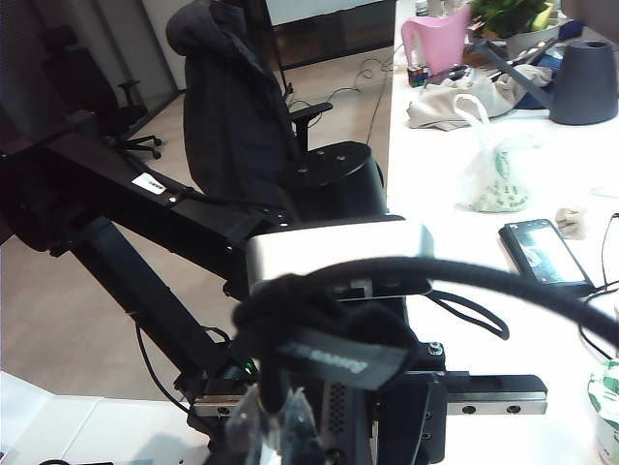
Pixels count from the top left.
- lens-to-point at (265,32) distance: 14.9 ft
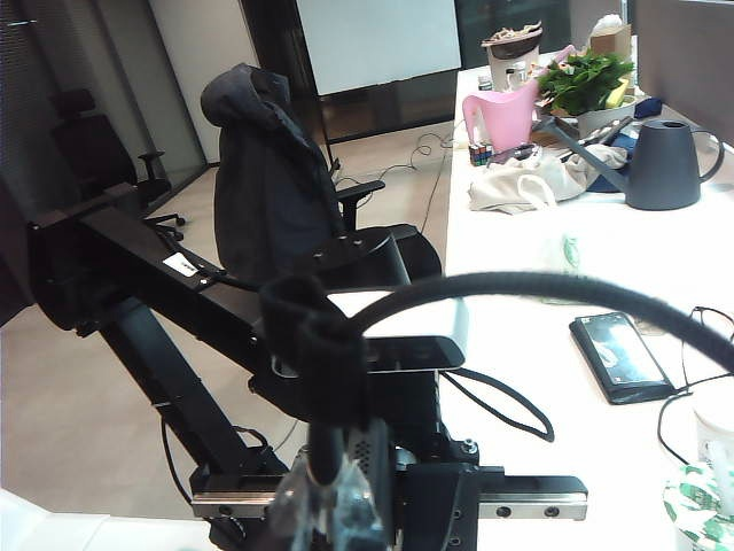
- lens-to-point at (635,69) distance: 6.6 ft
